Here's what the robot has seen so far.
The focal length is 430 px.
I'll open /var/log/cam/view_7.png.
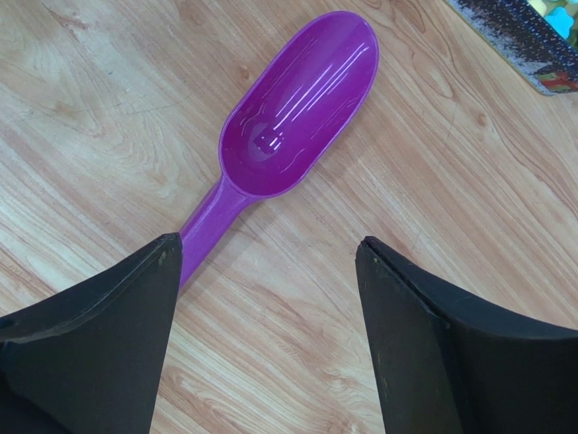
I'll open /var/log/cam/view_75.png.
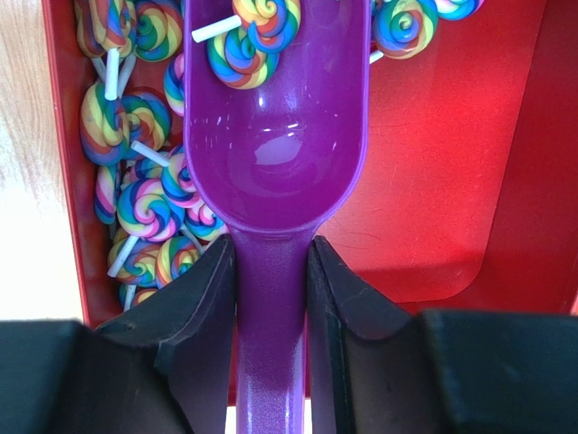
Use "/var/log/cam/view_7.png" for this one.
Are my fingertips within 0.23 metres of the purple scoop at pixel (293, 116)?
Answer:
yes
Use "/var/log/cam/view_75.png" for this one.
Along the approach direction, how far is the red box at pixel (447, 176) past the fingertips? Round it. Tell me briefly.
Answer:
About 0.07 metres along the axis.
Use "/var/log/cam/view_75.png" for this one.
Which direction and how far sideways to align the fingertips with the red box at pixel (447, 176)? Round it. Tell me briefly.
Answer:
0.10 metres right, approximately.
